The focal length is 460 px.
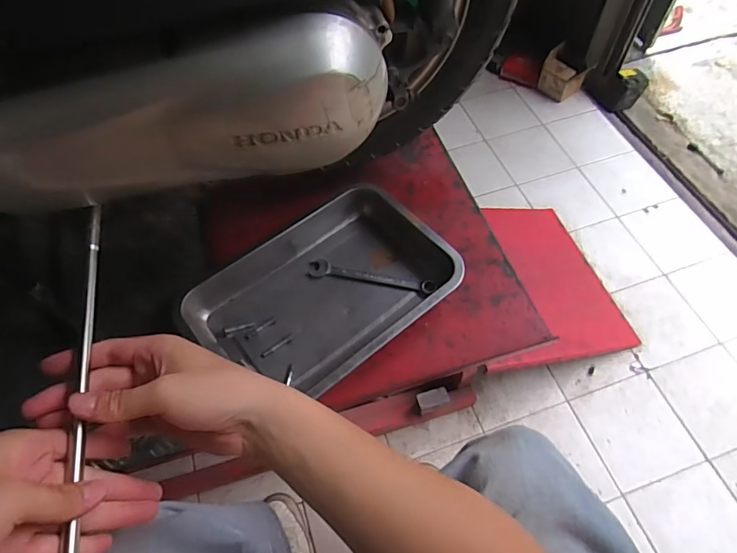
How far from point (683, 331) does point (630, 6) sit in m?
0.983

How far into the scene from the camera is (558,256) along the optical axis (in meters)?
1.177

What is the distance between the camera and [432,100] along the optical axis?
58.9 cm

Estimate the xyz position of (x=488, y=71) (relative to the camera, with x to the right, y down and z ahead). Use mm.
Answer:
(444, -761, 1714)

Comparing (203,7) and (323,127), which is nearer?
(203,7)

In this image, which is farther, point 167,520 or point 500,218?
point 500,218

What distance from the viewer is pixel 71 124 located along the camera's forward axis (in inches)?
12.79

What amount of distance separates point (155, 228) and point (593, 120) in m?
1.449

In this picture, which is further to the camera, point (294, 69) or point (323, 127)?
point (323, 127)

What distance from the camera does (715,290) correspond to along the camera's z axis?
46.23 inches

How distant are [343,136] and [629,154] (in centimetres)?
134.6

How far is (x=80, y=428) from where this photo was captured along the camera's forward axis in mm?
309

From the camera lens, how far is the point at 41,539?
27.2 cm

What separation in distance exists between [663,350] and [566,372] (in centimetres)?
23.7

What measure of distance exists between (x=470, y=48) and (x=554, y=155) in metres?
1.026

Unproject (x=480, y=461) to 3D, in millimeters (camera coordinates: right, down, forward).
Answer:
(108, 177, 443)

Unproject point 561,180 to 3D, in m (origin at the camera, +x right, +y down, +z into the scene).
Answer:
(0.580, -0.289, 1.391)

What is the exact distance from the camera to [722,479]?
3.072ft

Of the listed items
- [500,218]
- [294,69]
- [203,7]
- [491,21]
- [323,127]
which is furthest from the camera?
[500,218]

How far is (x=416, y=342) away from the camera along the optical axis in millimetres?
554

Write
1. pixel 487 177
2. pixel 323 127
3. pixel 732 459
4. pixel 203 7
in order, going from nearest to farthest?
pixel 203 7
pixel 323 127
pixel 732 459
pixel 487 177

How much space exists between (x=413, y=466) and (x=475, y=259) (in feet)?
1.094

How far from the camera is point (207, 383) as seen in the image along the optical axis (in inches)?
11.97
